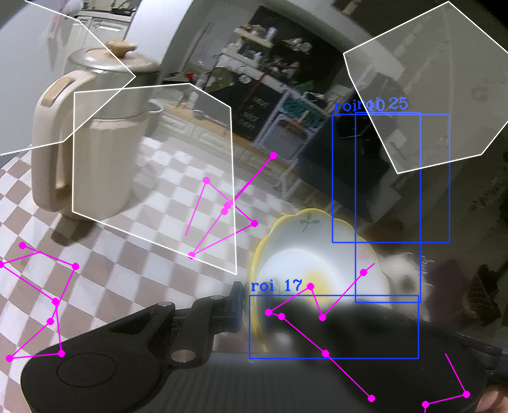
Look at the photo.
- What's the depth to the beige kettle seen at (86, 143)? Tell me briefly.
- Close to 0.20 meters.
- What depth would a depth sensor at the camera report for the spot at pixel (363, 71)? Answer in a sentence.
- It's about 1.42 meters away.
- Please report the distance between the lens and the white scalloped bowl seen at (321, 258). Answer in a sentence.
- It's about 0.21 meters away.
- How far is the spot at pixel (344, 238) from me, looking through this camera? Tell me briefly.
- Roughly 0.21 meters.
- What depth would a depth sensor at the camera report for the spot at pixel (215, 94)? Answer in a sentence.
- It's roughly 1.70 meters from the lens.
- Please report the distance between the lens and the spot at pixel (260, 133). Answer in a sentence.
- It's roughly 1.88 meters from the lens.
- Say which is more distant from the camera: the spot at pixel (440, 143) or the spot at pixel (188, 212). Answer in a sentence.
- The spot at pixel (440, 143) is further.
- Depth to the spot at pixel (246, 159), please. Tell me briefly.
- Somewhere near 2.03 meters.
